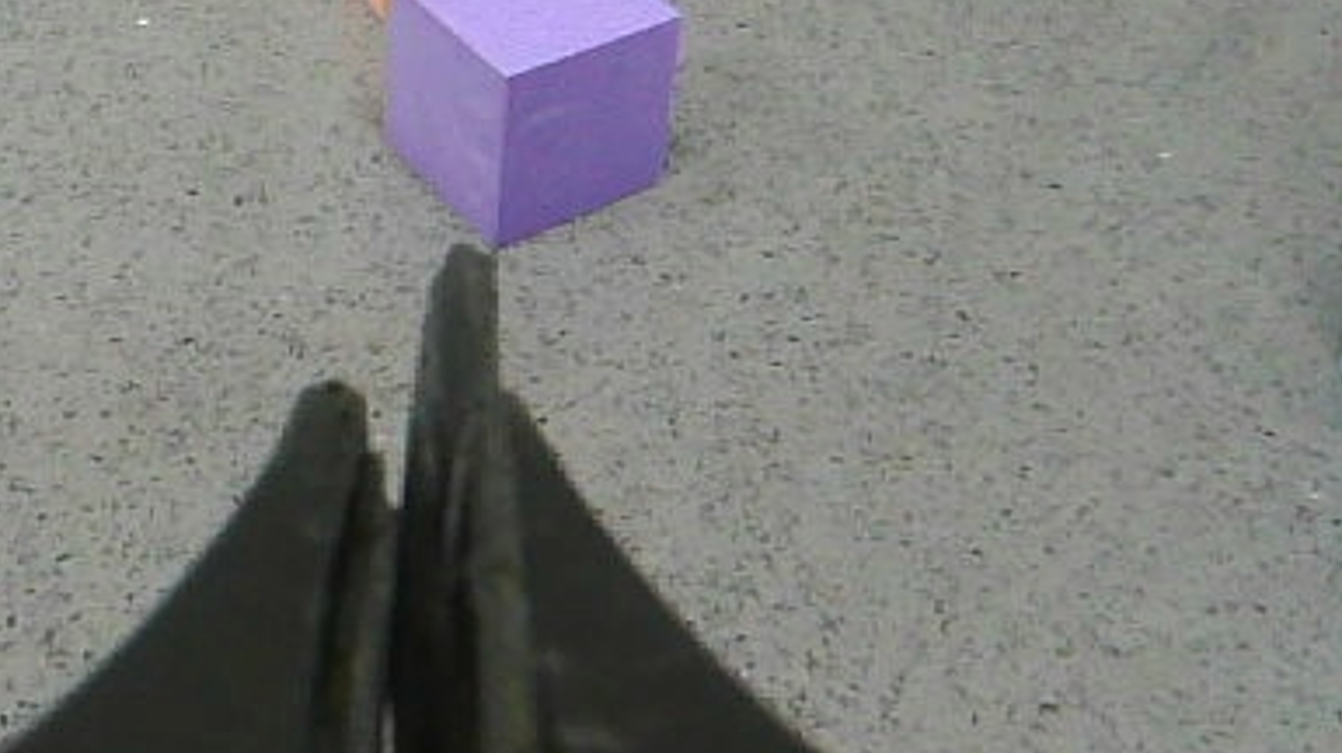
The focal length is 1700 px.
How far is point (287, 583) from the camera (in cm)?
9.0
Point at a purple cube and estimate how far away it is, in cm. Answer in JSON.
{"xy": [531, 54], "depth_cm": 44.6}
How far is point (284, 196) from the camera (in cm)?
48.9
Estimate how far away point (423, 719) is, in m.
0.102
